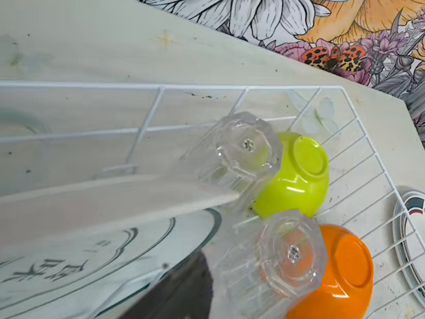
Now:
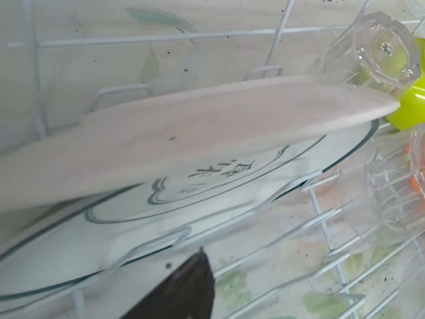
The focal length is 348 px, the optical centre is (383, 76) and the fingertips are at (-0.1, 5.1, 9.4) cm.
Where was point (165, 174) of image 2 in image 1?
out of view
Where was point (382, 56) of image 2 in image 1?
[243, 152]
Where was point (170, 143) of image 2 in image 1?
out of view
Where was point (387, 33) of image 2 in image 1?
[251, 131]
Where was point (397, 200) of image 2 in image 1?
[249, 293]
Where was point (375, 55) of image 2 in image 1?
[235, 152]
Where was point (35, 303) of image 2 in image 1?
out of view
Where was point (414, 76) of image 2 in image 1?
[274, 170]
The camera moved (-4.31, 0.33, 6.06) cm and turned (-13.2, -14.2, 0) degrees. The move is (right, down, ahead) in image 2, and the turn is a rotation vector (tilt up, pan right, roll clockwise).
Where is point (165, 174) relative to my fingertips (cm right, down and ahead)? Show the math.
Same point in image 1: out of view, so can't triangulate
Depth: about 10.1 cm
Right of the camera = (x - centre x) * depth / focal length = (165 - 383) * 10.1 / 348 = -6.3 cm
Down from the camera = (y - centre y) * depth / focal length = (174 - 76) * 10.1 / 348 = 2.8 cm
Offset = (right, down, depth) - fingertips = (-6.3, 2.8, 10.1) - (-0.1, 5.1, 9.4) = (-6.2, -2.3, 0.7) cm
Would the fingertips close on that exact spot? no
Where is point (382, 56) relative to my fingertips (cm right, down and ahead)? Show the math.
Same point in image 1: (243, 152)
Lens distortion: small
Corrected for the turn = (243, 152) rotated by (13.2, 14.2, 0) degrees = (338, 68)
Disparity in x = 338 - 382 = -44 px
Pixels from centre = 338 - 383 = -45 px
Depth = (focal length * move right - pixels from centre * move ahead) / disparity = (348 * (-4.31) - (-45) * 6.06) / (-44) = (-1499.88 - (-272.7)) / (-44) = -1227.18 / (-44) = 27.9 cm
Right of the camera = (x - centre x) * depth / focal length = (382 - 383) * 27.9 / 348 = -0.1 cm
Down from the camera = (y - centre y) * depth / focal length = (56 - 76) * 27.9 / 348 = -1.6 cm
Offset = (right, down, depth) - fingertips = (-0.1, -1.6, 27.9) - (-0.1, 5.1, 9.4) = (0.0, -6.7, 18.5) cm
Would the fingertips close on that exact spot? no
